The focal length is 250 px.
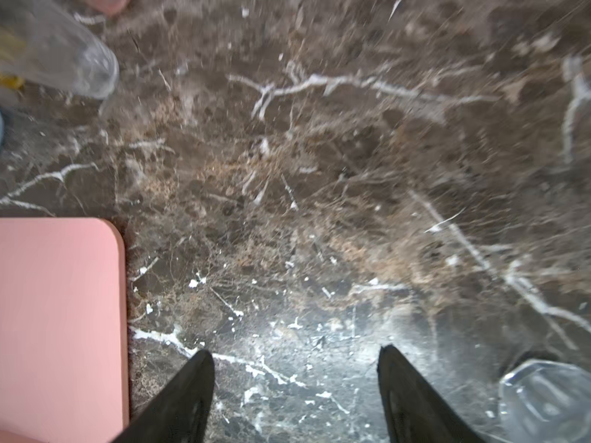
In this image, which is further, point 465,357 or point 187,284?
point 187,284

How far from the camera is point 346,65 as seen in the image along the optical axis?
211 mm

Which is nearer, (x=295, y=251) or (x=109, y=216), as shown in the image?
(x=295, y=251)

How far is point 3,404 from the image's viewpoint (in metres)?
0.336

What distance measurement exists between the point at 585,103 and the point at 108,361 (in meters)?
0.484

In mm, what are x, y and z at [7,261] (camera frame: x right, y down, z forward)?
(-374, 48, 326)

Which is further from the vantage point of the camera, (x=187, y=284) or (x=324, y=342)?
(x=187, y=284)

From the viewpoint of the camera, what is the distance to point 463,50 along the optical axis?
18.9cm

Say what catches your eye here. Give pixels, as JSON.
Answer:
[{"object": "clear glass", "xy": [557, 402]}]

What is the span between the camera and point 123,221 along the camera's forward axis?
0.276 meters

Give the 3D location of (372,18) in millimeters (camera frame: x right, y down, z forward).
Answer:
(64, -159, 205)

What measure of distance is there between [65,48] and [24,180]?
0.635 feet

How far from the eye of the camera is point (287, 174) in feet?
0.735

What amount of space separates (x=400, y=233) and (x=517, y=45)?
15.4 centimetres

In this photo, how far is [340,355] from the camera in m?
0.215

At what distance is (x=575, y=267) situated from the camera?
174mm

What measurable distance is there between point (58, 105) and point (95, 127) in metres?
0.065

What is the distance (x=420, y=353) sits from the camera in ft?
0.651
